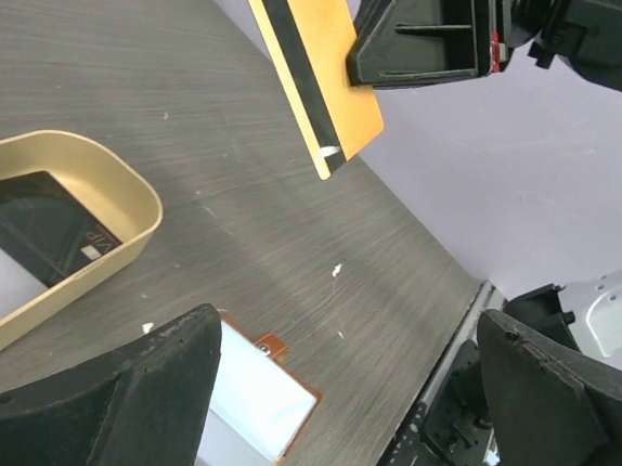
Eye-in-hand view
[INFO] left or right the tray located at (98, 178): left
[INFO] depth reading for the tray located at (98, 178) (cm): 35.2
[INFO] the black card located at (28, 201) horizontal side vs hand: left
